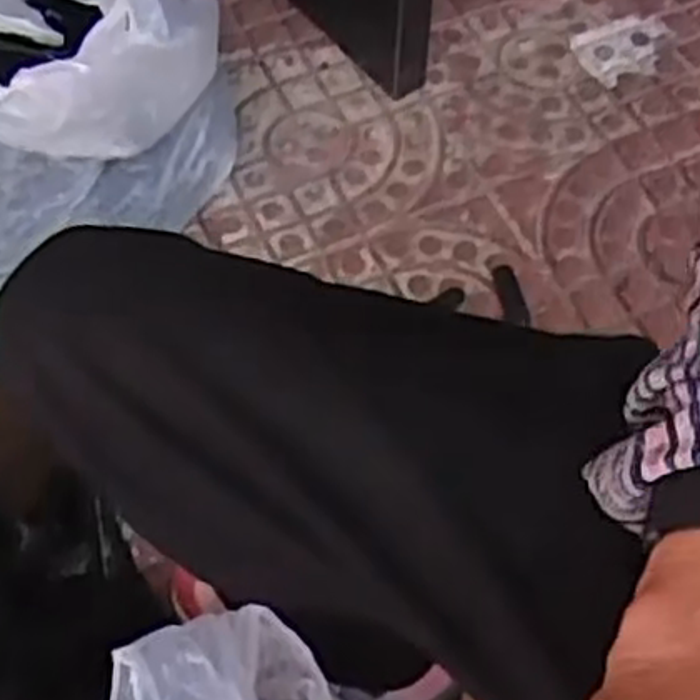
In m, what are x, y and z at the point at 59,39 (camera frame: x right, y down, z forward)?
(-0.257, -0.275, 0.954)

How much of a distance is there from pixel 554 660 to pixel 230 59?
0.862 m

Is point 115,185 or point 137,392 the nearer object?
point 137,392

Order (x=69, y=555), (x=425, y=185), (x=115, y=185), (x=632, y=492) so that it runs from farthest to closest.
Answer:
(x=425, y=185) > (x=115, y=185) > (x=69, y=555) > (x=632, y=492)

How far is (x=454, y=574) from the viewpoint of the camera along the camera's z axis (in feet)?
1.499

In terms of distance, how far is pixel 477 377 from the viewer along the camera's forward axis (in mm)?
476

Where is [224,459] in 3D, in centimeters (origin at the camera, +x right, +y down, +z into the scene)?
(-5.2, 4.5, 46.0)

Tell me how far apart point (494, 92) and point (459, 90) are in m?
0.036

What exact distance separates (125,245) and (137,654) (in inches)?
7.10

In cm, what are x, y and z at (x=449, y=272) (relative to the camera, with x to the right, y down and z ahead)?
(8.9, -7.0, 100.9)

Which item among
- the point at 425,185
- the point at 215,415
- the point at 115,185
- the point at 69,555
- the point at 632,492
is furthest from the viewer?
the point at 425,185

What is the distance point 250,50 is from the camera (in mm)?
1166

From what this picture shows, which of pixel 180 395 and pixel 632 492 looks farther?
pixel 180 395

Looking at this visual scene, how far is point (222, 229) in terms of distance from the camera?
1.023 m

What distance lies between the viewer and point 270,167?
3.537ft

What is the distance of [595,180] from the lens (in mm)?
1058

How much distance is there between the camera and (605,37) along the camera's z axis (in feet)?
3.930

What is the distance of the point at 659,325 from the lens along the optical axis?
3.255 ft

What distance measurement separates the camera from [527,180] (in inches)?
42.22

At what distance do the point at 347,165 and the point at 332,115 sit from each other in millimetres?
67

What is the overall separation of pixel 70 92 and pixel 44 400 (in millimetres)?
403

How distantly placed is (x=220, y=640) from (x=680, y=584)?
26.5 cm

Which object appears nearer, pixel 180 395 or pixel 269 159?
pixel 180 395
